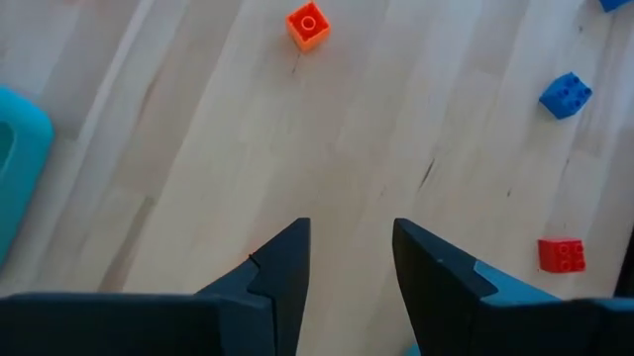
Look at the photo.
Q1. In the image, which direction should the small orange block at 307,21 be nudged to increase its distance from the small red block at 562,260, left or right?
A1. Left.

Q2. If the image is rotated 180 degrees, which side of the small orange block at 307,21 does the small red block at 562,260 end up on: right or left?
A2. Left.

